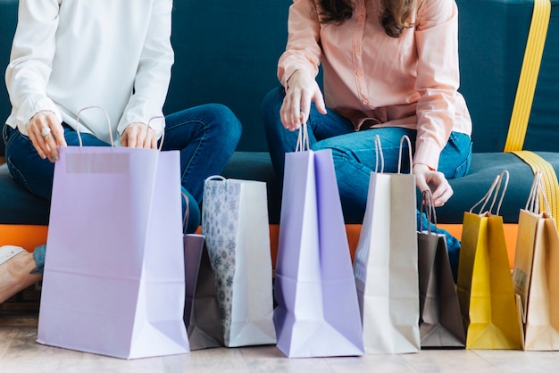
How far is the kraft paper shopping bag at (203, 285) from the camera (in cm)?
269.5
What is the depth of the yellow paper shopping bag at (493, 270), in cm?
271.1
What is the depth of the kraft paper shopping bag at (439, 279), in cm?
270.0
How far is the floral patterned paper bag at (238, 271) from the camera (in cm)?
268.7
